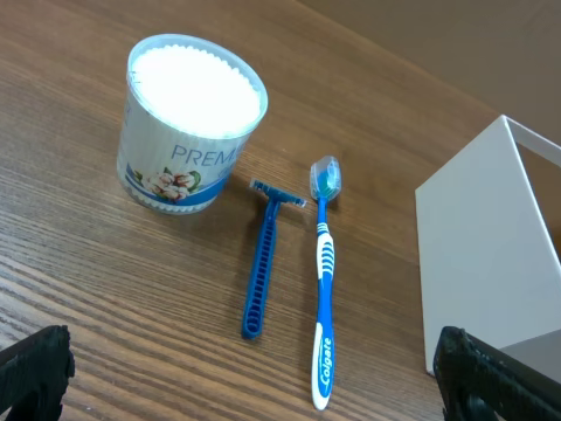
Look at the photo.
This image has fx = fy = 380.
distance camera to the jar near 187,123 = 19 centimeters
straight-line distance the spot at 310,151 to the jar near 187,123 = 18 centimeters
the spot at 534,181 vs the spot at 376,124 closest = The spot at 534,181
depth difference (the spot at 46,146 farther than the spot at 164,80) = 3 centimeters
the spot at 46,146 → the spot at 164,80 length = 10 centimeters
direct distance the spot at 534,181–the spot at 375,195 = 14 centimeters
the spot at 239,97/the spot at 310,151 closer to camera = The spot at 239,97
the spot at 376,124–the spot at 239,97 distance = 25 centimeters
